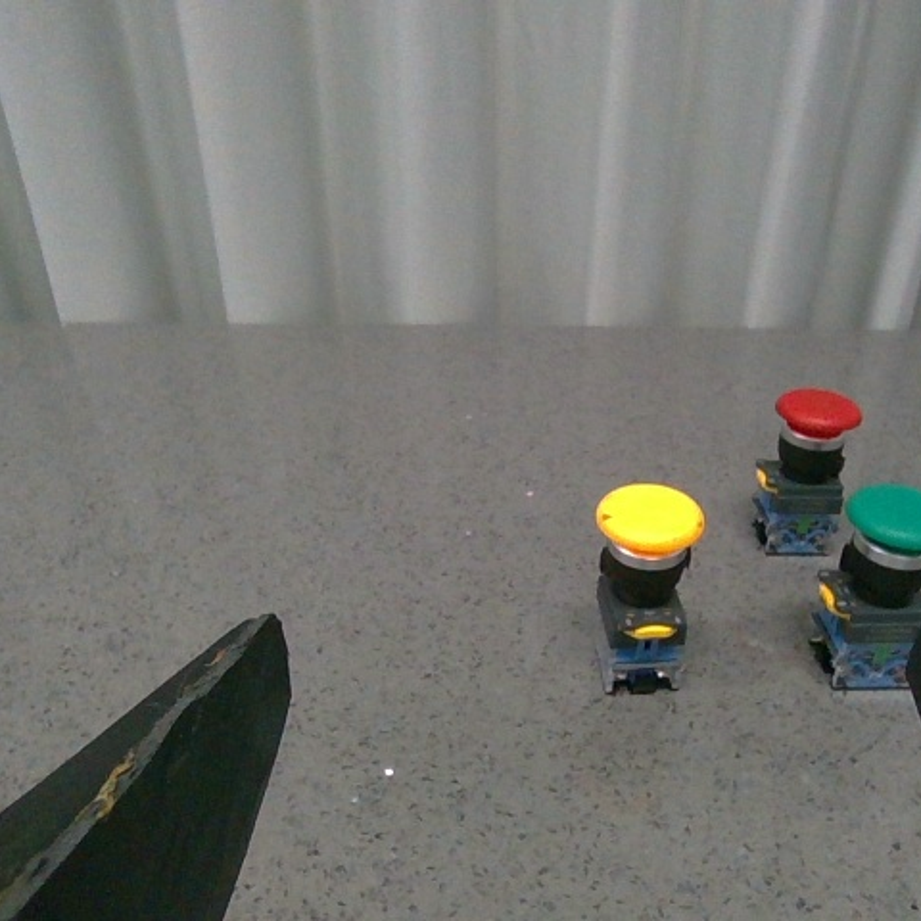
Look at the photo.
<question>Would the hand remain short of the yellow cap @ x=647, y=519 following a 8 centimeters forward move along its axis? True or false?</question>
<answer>true</answer>
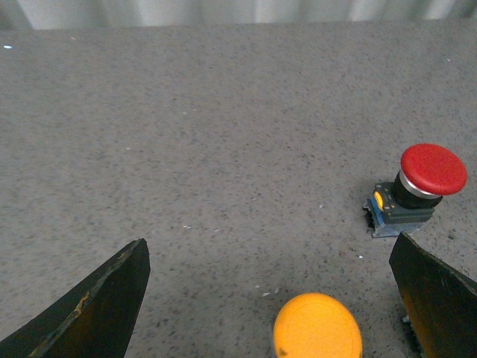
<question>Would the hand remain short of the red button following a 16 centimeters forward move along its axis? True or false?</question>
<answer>false</answer>
